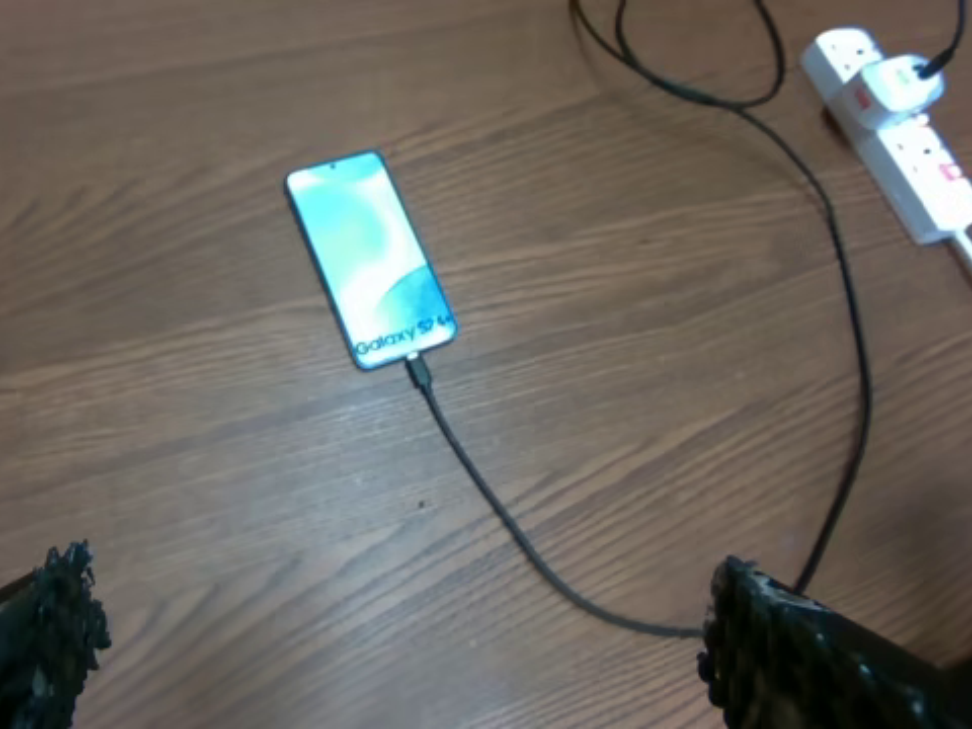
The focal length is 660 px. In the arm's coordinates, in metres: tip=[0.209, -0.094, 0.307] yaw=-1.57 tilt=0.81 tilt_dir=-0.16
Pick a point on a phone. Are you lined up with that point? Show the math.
Phone: at (397, 322)
Going straight down, the gripper lands at: (313, 597)
Error right in the picture ≈ 0.047 m
Error up in the picture ≈ 0.177 m
Picture right, in the arm's axes = (cos(yaw), sin(yaw)) = (cos(-1.57), sin(-1.57)) = (0.001, -1.000)
Picture up, in the arm's axes = (-sin(yaw), cos(yaw)) = (1.000, 0.001)
Move = error right * picture right + error up * picture up = 0.047 * (0.001, -1.000) + 0.177 * (1.000, 0.001) = (0.177, -0.047) m
Goal = tip + move = (0.209, -0.094) + (0.177, -0.047) = (0.386, -0.141) m
Distance to move = sqrt(0.177^2 + (-0.047)^2) = 0.183 m
Lined up (within 0.02 m)? 0.183 >= 0.02, so no
